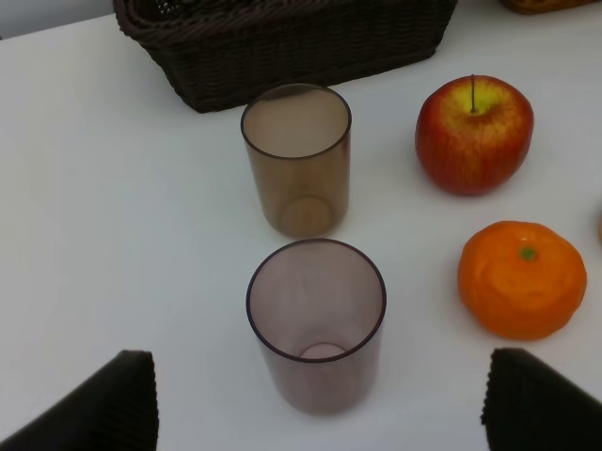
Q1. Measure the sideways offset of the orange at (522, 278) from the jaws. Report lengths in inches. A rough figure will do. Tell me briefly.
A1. Looks like 5 inches to the right.

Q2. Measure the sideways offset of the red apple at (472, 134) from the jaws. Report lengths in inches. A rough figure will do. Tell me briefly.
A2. Looks like 5 inches to the right.

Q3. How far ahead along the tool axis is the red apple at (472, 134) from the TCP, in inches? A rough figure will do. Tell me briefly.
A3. 12 inches.

